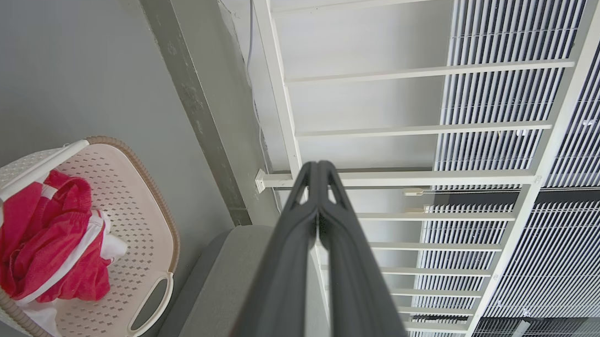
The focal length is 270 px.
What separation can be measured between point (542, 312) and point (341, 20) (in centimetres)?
176.5

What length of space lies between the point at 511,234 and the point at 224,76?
1.174 m

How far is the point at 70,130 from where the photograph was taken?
0.446 meters

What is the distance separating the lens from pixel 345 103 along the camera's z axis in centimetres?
99.3

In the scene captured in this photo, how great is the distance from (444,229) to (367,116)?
22.61 inches

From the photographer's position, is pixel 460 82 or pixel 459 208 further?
pixel 459 208

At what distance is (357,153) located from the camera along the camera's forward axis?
1104 millimetres

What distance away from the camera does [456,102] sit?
77.1cm

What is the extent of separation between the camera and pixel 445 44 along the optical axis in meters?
0.845

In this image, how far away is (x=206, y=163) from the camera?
2.754 feet

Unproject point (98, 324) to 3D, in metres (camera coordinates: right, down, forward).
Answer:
(-0.303, 0.234, 0.406)

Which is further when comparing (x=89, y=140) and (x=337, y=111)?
(x=337, y=111)

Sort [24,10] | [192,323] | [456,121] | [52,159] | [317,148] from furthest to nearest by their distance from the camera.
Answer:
1. [317,148]
2. [456,121]
3. [192,323]
4. [24,10]
5. [52,159]

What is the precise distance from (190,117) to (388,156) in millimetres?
750

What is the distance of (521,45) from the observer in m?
0.650

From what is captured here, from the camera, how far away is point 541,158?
80.3cm

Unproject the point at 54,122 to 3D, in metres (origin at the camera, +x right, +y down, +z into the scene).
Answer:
(-0.394, -0.073, 0.422)
